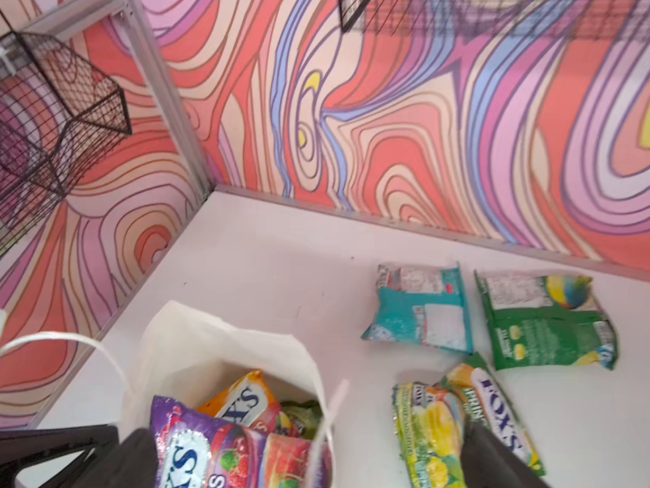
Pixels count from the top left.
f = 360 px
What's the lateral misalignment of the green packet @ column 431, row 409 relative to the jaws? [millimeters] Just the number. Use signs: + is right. 144
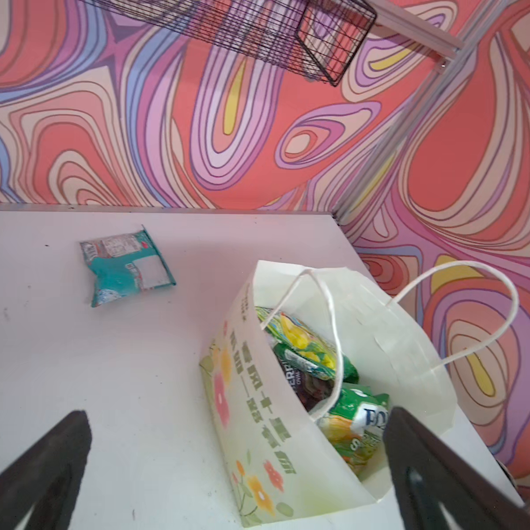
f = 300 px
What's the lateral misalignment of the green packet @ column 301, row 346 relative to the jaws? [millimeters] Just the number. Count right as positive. 83
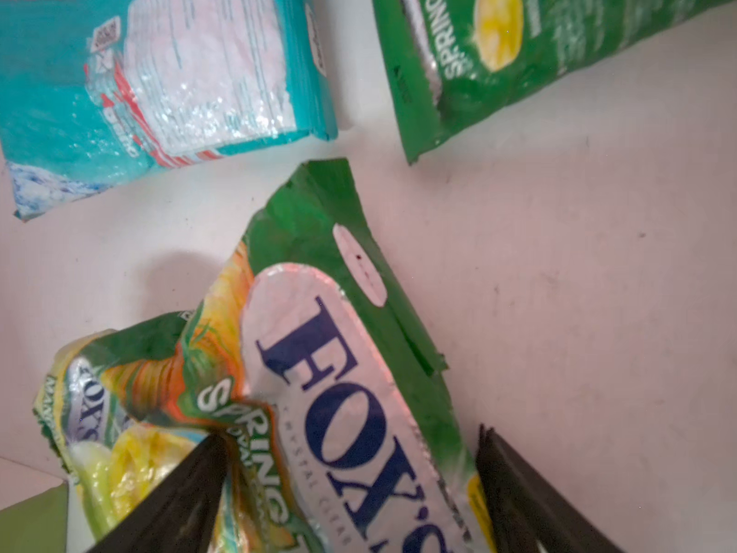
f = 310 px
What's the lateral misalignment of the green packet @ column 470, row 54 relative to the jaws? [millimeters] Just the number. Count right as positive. 30
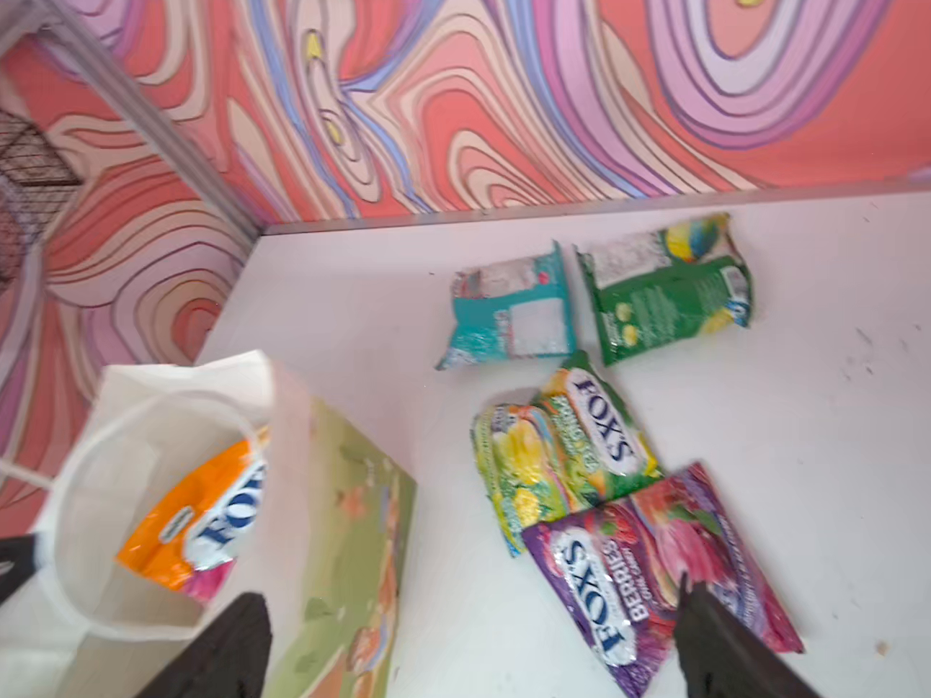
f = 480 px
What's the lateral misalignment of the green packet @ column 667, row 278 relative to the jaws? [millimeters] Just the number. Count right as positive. 191
